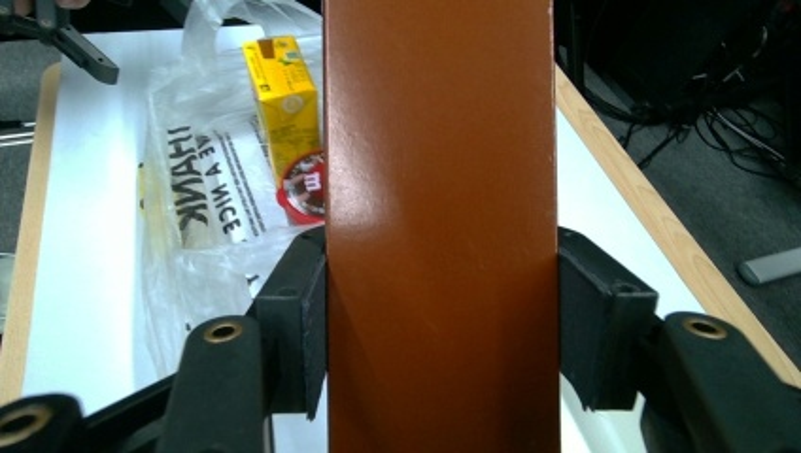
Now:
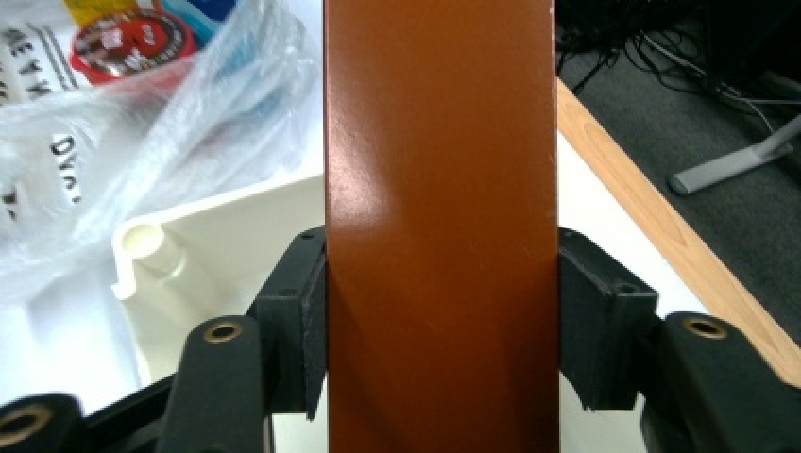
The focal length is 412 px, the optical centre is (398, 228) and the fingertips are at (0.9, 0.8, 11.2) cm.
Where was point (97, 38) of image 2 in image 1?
[300, 180]
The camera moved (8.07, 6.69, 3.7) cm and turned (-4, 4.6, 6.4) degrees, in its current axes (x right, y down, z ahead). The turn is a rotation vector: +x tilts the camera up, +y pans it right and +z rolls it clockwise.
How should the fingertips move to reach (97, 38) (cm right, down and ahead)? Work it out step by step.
Match in image 1: (300, 180)
Lens distortion: small
Without the rotation = (300, 180) rotated by (4, -4.6, -6.4) degrees = (257, 163)
Parallax in x = 257 − 97 = 160 px
Pixels from centre = 257 − 398 = -141 px
Depth = (focal length × move right − pixels from centre × move ahead) ÷ parallax = (412 × 8.07 − (-141) × 3.7) ÷ 160 = (3324.84 − (-521.7)) ÷ 160 = 3846.54 ÷ 160 = 24.0 cm
Right of the camera ≈ -17.8 cm
Down from the camera ≈ -11.2 cm
From the fingertips = (right, down, depth) − fingertips = (-17.8, -11.2, 24.0) − (0.9, 0.8, 11.2) = (-18.7, -12.0, 12.8) cm
If I closed now, would that point be between the fingertips? no
